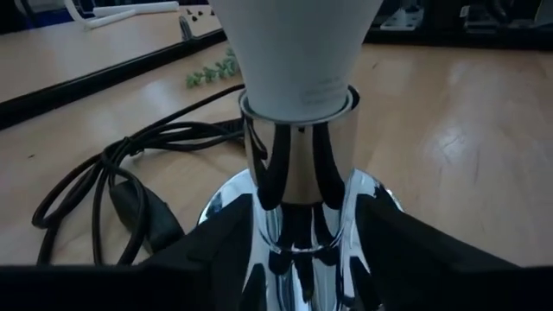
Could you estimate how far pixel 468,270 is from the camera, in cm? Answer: 5.4 cm
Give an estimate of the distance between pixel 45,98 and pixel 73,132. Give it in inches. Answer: 3.5 in
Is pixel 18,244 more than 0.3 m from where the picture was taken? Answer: no
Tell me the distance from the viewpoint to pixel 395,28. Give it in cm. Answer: 42.1 cm
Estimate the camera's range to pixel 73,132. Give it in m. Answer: 0.271 m
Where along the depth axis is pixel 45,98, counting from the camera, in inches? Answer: 12.4 in
